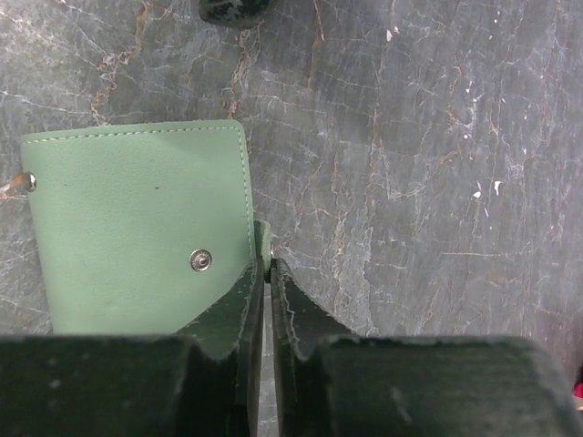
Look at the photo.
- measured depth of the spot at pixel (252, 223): 160 mm
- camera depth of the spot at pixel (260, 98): 188 mm
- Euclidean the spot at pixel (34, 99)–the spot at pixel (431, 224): 226 mm
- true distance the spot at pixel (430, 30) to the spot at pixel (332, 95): 92 mm
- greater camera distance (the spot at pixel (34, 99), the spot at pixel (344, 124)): the spot at pixel (344, 124)
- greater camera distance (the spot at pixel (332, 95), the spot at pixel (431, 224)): the spot at pixel (431, 224)
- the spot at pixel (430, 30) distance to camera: 251 mm
